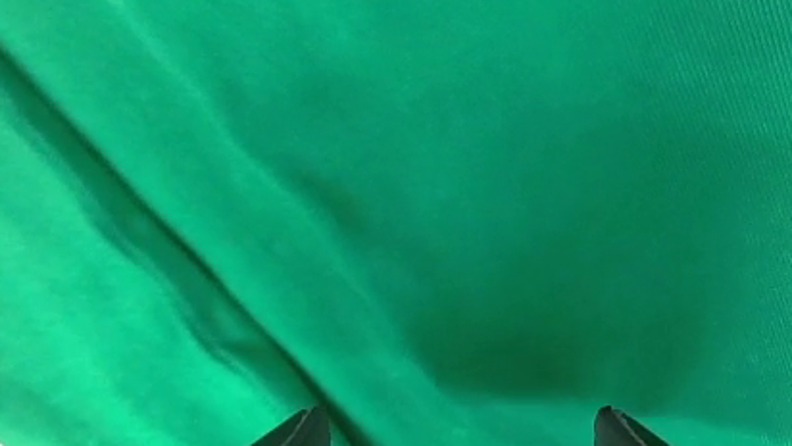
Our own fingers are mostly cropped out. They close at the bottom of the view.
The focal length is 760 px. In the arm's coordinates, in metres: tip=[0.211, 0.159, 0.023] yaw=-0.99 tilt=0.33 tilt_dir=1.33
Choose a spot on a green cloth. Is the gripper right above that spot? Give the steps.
Green cloth: pixel (462, 156)
Spot straight below the gripper: (480, 368)
Offset right in the image ≈ -0.004 m
Offset up in the image ≈ 0.049 m
Image right, in the arm's axes = (cos(yaw), sin(yaw)) = (cos(-0.99), sin(-0.99)) = (0.549, -0.836)
Image up, in the arm's axes = (-sin(yaw), cos(yaw)) = (0.836, 0.549)
Move = offset right · image right + offset up · image up = -0.004 · (0.549, -0.836) + 0.049 · (0.836, 0.549) = (0.039, 0.030) m
Target = tip + move = (0.211, 0.159) + (0.039, 0.030) = (0.250, 0.189) m
Length of the move = √(0.039² + 0.030²) = 0.049 m
Lined up (within 0.02 m)? 0.049 ≥ 0.02, so no
